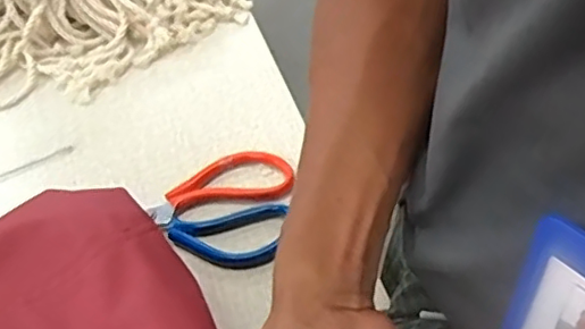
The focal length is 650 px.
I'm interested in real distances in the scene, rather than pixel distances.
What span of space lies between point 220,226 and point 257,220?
3.0 centimetres

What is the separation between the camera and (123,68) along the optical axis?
2.197 ft

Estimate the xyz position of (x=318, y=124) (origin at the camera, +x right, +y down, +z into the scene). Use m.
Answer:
(0.015, -0.021, 0.343)

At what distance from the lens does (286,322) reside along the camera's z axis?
0.976ft

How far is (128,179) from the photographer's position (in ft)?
1.926

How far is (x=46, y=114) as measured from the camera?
0.654 meters

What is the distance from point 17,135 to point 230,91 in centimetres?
20.4

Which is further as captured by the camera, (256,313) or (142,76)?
(142,76)

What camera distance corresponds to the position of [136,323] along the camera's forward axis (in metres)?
0.355

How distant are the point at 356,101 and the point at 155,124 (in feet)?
1.081

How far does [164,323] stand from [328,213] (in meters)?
0.113

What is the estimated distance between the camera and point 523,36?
208 mm

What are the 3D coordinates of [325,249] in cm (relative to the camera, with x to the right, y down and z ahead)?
(1.7, 4.2, 31.7)

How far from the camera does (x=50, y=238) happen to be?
0.382 metres

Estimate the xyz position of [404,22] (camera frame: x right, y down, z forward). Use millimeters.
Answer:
(62, -78, 346)

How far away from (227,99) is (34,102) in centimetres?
19.3

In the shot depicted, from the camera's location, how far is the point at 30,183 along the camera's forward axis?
23.89 inches

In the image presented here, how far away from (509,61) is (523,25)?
0.014m

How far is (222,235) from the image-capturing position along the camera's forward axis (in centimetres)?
53.1
